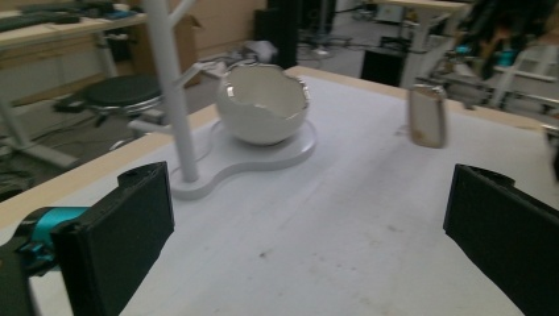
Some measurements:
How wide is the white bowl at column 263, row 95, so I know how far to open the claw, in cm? 13.2
